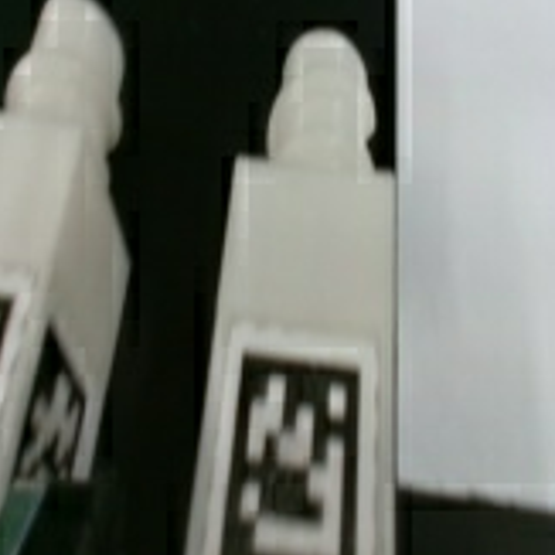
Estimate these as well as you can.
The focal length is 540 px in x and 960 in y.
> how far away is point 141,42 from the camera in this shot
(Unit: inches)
Maybe 6.1 in.
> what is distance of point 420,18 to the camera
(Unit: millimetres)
150 mm.
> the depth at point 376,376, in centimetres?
Approximately 8.6 cm.
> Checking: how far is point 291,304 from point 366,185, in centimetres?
The distance is about 2.0 cm.
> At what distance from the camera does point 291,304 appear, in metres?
Close to 0.092 m.
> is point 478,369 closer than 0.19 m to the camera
Yes.
